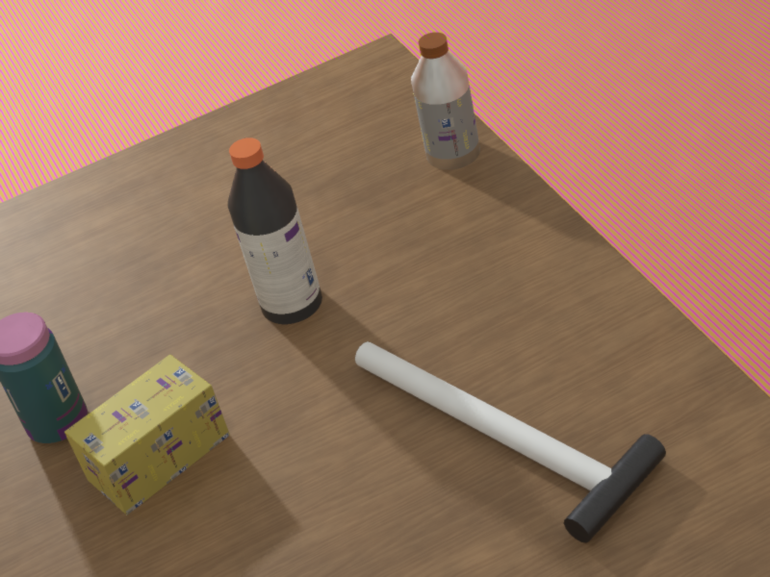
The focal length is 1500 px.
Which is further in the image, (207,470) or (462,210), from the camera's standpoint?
(462,210)

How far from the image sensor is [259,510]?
4.382 ft

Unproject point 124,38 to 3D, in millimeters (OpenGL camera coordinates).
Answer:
(-556, 534, -3202)

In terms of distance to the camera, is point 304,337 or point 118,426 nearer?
point 118,426

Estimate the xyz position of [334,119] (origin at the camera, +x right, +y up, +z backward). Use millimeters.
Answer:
(-59, 197, -1749)

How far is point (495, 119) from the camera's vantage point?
2762 millimetres

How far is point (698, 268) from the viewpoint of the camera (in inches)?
93.77

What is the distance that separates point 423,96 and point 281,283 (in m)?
0.269

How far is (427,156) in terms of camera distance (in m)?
1.651

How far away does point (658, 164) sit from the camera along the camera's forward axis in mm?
2585

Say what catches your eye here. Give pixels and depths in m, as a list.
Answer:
- hammer [528,441]: 1.307 m
- bottle [444,106]: 1.584 m

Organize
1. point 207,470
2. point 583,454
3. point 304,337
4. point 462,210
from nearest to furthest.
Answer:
point 583,454 → point 207,470 → point 304,337 → point 462,210

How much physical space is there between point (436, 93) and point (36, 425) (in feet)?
1.747

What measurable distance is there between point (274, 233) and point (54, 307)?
30.4 centimetres

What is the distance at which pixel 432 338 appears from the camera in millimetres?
1455

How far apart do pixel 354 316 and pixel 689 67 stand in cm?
147.3

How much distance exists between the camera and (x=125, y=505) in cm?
135.1

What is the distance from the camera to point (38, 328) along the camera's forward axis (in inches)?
54.18
